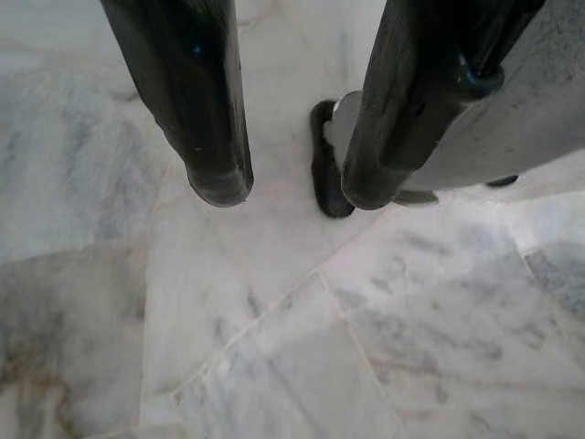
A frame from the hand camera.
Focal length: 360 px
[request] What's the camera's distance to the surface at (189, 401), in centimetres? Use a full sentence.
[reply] By my estimate, the surface at (189, 401) is 59.3 cm from the camera.
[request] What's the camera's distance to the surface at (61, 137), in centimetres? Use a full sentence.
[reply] By my estimate, the surface at (61, 137) is 61.1 cm from the camera.
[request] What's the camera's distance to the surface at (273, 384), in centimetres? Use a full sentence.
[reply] By my estimate, the surface at (273, 384) is 59.7 cm from the camera.
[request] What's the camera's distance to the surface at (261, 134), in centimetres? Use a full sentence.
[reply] By my estimate, the surface at (261, 134) is 61.0 cm from the camera.
